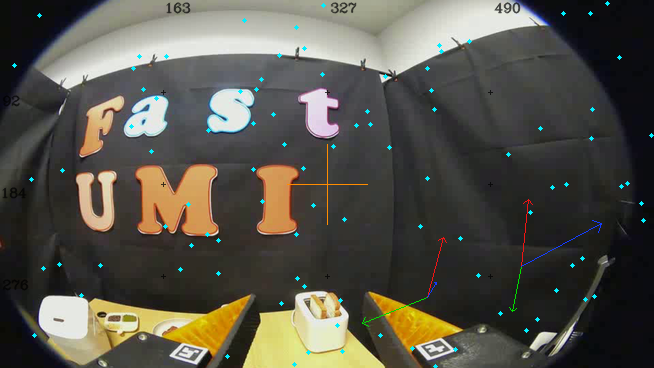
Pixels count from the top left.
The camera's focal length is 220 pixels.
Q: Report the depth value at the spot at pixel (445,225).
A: 28.2 inches
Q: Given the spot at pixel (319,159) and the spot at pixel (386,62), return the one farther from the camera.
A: The spot at pixel (386,62)
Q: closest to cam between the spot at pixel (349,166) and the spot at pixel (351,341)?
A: The spot at pixel (351,341)
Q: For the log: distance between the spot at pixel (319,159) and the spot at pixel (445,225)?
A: 23.5 inches
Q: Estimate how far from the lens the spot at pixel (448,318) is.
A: 22.7 inches
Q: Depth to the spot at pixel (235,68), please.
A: 31.3 inches
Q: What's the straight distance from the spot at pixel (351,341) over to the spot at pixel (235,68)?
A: 51.9 inches
